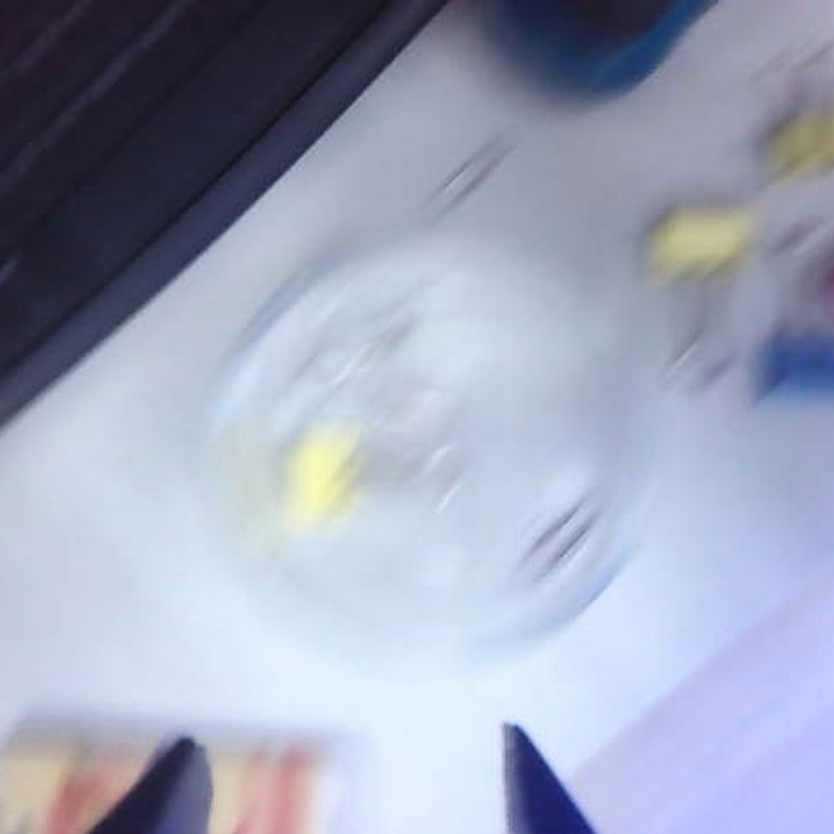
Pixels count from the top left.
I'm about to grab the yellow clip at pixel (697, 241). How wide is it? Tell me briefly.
Looks like 0.020 meters.
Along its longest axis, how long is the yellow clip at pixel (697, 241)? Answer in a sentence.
I'd put the yellow clip at pixel (697, 241) at 0.029 meters.
